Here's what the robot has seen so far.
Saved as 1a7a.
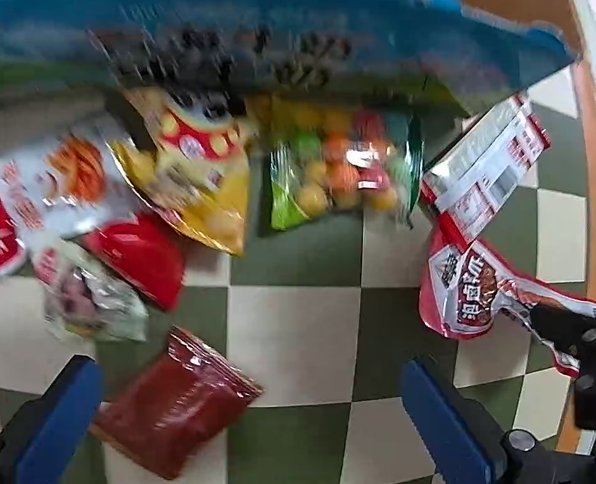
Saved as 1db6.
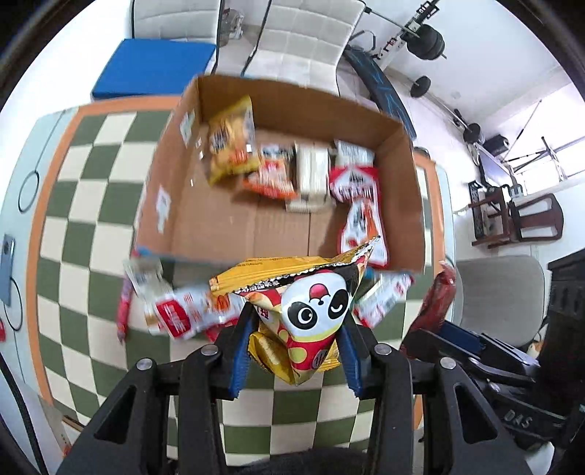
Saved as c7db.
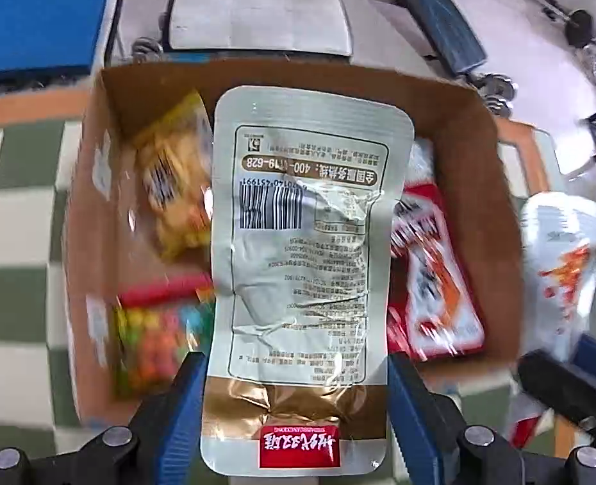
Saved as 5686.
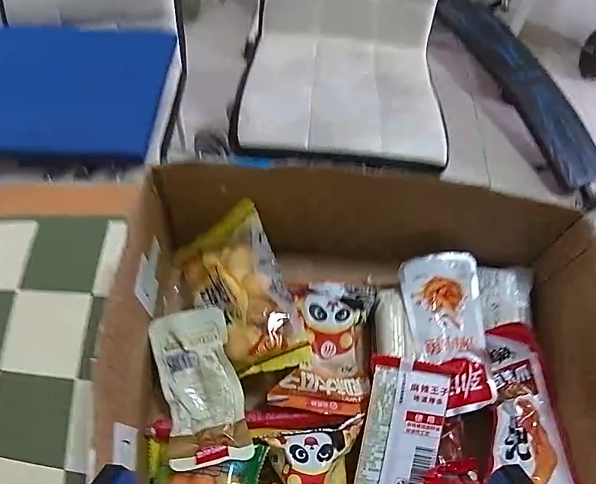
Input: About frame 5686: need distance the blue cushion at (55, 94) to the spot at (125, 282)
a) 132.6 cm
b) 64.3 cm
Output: b
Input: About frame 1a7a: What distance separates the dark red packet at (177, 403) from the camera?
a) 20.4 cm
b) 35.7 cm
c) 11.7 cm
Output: a
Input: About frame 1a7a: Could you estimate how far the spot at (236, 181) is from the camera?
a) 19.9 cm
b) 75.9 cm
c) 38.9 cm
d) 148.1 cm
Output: a
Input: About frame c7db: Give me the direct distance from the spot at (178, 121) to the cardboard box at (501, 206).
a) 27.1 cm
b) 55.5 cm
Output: a
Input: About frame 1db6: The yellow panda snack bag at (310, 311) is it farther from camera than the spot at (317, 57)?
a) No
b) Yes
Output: a
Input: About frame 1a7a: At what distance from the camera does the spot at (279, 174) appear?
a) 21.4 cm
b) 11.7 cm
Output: a
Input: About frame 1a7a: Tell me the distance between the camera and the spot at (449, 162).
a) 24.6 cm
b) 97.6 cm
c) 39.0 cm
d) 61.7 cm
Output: a
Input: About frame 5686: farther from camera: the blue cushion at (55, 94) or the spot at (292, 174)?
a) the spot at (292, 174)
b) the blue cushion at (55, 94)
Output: b
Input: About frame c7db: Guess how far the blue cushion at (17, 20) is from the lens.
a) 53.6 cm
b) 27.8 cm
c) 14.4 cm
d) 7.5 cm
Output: a
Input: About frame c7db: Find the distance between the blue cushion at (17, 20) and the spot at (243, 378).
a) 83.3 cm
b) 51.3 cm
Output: a
